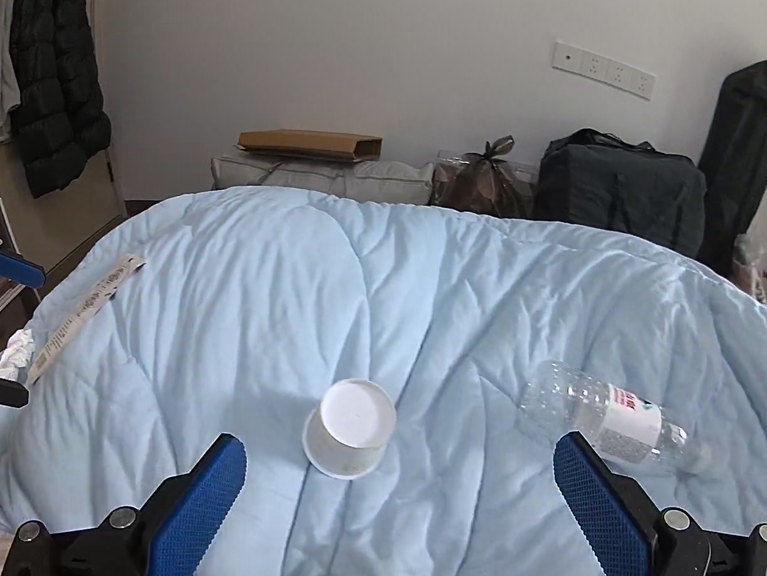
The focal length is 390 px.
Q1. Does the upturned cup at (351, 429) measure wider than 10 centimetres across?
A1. No

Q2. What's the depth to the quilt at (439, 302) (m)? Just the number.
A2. 0.424

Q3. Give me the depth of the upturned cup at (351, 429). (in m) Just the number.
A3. 0.249

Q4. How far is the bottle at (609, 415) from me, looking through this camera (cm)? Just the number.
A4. 26.6

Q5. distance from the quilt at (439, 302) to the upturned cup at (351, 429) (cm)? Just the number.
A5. 21.4

